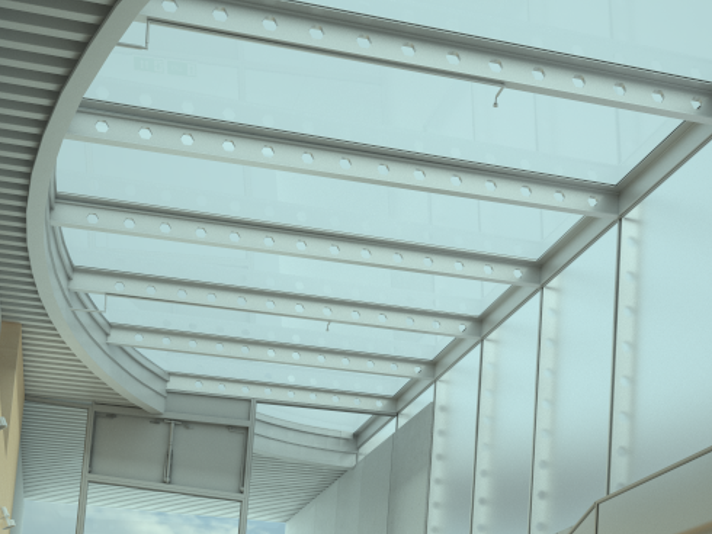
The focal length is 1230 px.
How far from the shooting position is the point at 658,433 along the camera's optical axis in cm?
915

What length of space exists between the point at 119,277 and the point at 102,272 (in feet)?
0.57

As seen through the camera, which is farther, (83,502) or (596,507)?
(83,502)

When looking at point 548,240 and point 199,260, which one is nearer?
point 548,240

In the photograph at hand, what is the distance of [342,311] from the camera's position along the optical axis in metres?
13.5

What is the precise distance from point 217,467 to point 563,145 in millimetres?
7693

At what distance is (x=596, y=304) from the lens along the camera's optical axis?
1087 centimetres

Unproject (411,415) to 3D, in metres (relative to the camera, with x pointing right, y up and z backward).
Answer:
(0.70, -1.87, -16.19)

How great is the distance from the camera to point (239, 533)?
51.8 feet

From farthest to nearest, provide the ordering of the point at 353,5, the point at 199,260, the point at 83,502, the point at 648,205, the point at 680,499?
the point at 83,502 → the point at 199,260 → the point at 648,205 → the point at 353,5 → the point at 680,499

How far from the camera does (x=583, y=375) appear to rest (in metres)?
10.8

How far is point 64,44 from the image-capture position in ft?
26.8

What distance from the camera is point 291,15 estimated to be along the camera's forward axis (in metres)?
8.59

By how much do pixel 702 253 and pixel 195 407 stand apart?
8698 mm

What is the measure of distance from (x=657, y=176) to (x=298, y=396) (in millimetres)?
7635

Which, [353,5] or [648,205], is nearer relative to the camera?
[353,5]

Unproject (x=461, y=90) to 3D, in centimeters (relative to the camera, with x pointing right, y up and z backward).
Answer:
(76, 119, -942)

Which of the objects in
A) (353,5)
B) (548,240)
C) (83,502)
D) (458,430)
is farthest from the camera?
(83,502)

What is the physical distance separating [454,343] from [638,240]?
15.3 ft

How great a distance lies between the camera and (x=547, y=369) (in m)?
11.7

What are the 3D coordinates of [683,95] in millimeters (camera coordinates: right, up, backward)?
(2297, 1166, -9193)

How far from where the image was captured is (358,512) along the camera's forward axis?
53.4 feet

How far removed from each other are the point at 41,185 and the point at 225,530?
23.3 ft
